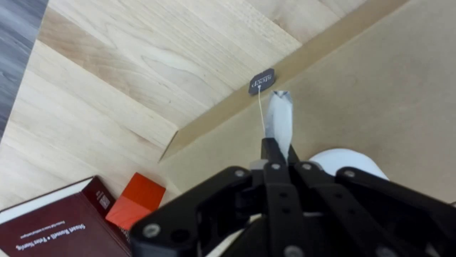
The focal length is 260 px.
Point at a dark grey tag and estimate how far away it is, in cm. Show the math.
Position in the image: (262, 81)
Edges: (248, 89), (275, 74)
Apparent span = √((275 - 248)² + (89 - 74)²) = 31 px
Real span ≈ 3.3 cm
Depth = focal length · real span / apparent span = 260 · 3.3 / 31 = 27.7 cm
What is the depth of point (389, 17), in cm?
19.3
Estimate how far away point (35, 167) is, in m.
0.383
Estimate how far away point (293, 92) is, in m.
0.223
